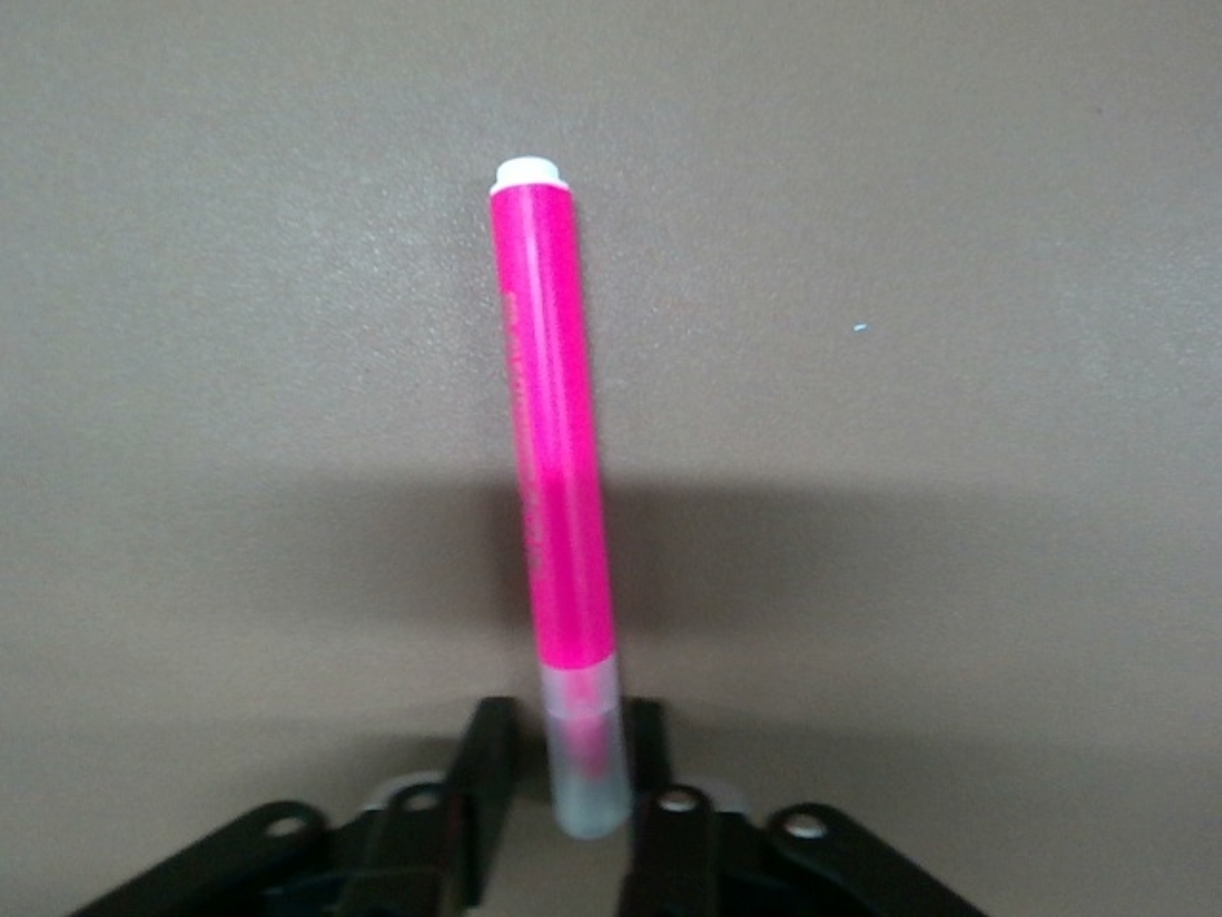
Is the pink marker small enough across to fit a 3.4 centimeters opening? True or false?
True

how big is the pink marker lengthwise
13.0 centimeters

